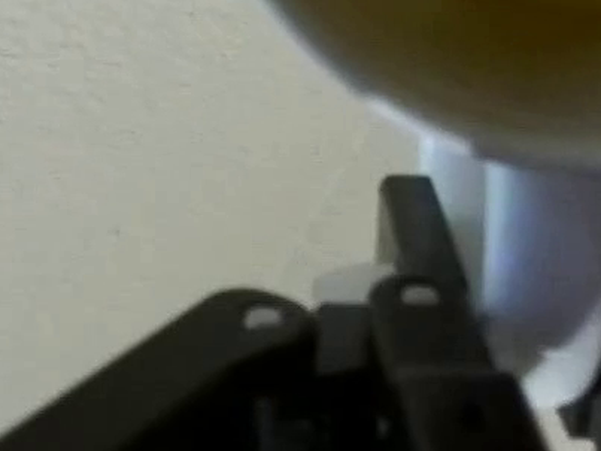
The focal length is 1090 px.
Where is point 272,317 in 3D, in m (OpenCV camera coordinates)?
(-0.003, 0.010, 0.120)

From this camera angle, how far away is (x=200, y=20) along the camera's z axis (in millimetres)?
458

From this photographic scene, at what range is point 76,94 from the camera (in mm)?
469

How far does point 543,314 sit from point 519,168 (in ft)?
0.080

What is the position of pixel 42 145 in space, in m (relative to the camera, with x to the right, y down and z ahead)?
(-0.114, -0.036, 0.480)

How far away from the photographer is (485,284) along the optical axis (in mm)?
142

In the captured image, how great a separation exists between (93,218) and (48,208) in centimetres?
2.1

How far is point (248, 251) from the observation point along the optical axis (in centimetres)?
52.4

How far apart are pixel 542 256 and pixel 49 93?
1.191 feet

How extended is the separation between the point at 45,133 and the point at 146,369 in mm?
383

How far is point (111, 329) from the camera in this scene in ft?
1.772

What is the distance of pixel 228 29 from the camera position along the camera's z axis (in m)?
0.462

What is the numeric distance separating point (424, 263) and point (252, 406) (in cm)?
3.3

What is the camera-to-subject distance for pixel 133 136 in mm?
483

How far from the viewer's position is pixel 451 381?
0.105 metres

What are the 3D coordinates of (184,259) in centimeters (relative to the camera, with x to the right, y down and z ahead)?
(-5.5, 1.5, 52.3)

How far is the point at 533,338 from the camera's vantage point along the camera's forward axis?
0.140 metres
